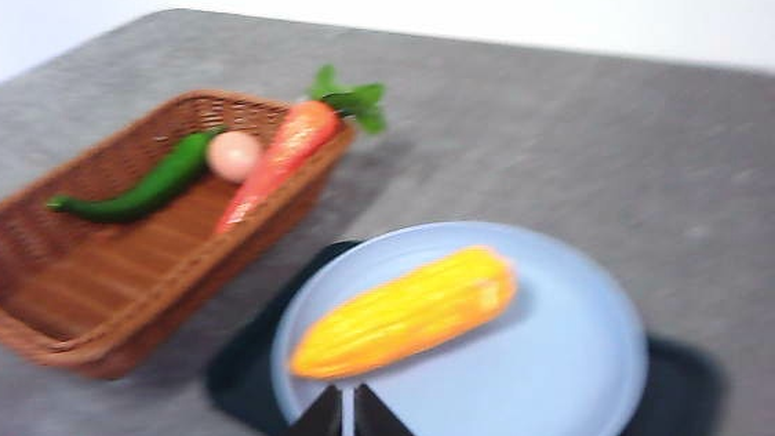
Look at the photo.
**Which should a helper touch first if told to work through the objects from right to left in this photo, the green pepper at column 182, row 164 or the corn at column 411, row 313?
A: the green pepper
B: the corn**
B

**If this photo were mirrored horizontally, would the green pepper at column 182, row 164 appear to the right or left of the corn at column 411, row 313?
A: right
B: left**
A

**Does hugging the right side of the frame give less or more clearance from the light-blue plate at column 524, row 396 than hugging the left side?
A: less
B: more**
A

